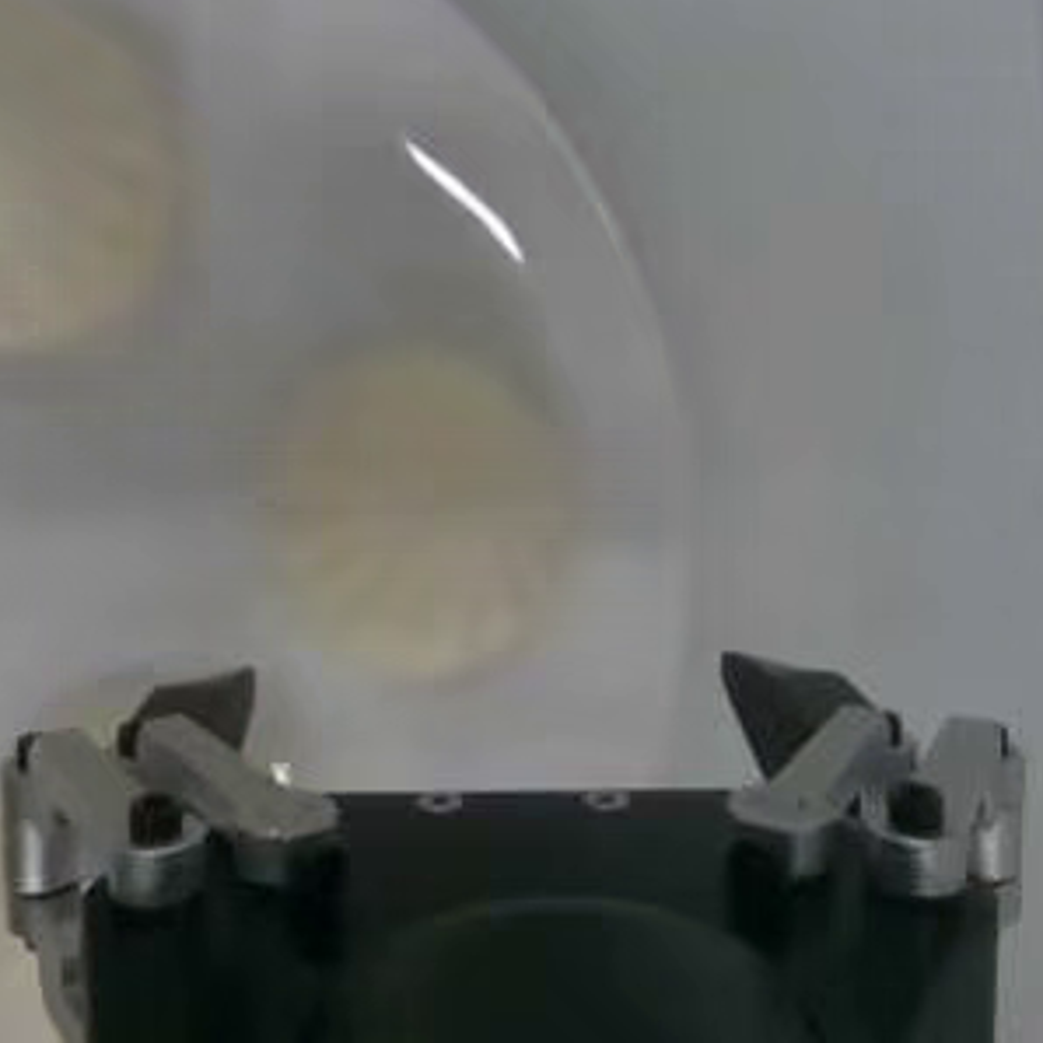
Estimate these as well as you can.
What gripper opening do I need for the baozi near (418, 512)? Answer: ~8.4 cm
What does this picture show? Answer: A robot gripper with two open jaws is above a pale surface, facing a round, see-through or pale dish or lid with several blurry, cream-coloured round items in it.
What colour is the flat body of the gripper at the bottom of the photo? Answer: The gripper's body is black.
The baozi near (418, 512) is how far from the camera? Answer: ~30.1 cm
